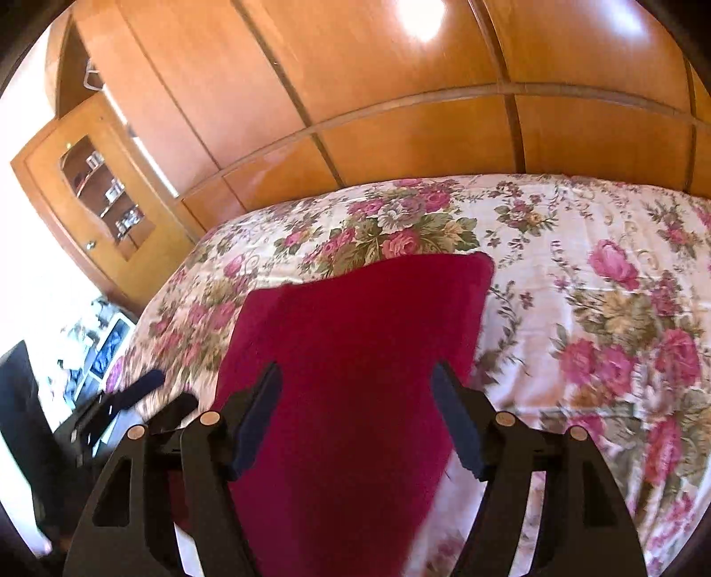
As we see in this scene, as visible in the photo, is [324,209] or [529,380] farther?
[324,209]

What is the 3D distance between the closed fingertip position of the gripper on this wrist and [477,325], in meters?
0.107

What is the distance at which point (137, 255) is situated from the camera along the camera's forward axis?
1687 mm

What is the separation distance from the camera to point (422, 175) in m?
0.492

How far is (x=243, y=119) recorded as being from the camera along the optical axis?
517 mm

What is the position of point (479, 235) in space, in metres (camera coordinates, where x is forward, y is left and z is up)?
(0.294, -0.146, 0.074)

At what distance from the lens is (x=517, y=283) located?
237mm

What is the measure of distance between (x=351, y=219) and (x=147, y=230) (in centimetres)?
223.8

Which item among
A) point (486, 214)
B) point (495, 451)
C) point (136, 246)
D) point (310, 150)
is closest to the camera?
point (495, 451)

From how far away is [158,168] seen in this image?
795mm

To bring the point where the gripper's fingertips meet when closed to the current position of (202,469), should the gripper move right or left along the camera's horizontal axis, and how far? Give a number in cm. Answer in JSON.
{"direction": "left", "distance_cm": 4.0}

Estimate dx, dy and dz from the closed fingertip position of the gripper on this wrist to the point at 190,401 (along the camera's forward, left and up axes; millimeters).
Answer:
(24, 116, -35)

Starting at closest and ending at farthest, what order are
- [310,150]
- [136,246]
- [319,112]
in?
[319,112] < [310,150] < [136,246]

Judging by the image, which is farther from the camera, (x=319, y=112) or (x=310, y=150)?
(x=310, y=150)

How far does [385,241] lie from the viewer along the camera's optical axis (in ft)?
1.184

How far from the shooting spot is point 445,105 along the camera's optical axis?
0.355 m

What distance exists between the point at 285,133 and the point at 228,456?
635 mm

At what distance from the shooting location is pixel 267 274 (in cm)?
43.7

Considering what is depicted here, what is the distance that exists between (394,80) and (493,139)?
0.644 ft

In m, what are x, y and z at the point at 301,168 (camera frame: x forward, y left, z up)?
(0.594, 0.131, 0.311)

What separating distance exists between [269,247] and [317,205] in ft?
0.425

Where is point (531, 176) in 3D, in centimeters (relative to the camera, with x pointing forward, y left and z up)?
(32.7, -27.2, 18.8)

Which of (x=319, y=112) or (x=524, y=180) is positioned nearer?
(x=524, y=180)

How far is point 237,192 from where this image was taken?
2.483 feet

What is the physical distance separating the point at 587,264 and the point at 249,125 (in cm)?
71.1

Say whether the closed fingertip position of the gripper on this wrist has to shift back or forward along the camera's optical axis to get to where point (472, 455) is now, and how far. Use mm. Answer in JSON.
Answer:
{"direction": "back", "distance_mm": 62}

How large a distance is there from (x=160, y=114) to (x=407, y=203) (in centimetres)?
86.3
